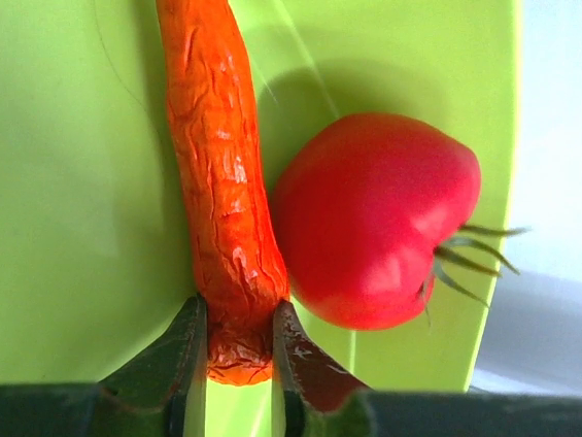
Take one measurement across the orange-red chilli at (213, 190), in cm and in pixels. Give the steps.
Real span ≈ 2.3 cm
Edge pixels: (184, 195), (263, 182)
Span in the image = sqrt((263 - 184)^2 + (195 - 182)^2) = 80 px
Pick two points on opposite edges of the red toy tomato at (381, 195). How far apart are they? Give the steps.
Real span ≈ 7.3 cm
Edge pixels: (352, 115), (423, 308)
Span in the image = sqrt((423 - 352)^2 + (308 - 115)^2) = 206 px
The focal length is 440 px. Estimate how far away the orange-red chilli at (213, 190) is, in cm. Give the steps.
Distance = focal length * real span / span in the image = 440 * 2.3 / 80 = 12.6 cm
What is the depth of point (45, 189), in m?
0.11
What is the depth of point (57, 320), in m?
0.12
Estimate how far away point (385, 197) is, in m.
0.13
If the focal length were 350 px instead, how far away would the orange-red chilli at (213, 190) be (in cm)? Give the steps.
Distance = focal length * real span / span in the image = 350 * 2.3 / 80 = 10.1 cm
